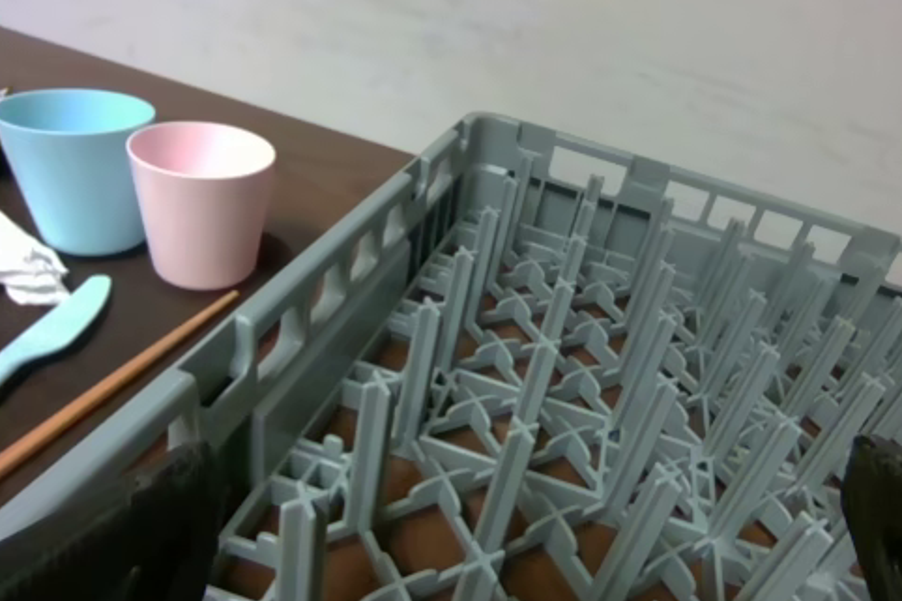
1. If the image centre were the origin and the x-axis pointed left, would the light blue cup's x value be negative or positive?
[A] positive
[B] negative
A
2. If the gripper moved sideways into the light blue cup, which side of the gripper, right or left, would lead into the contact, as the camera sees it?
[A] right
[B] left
B
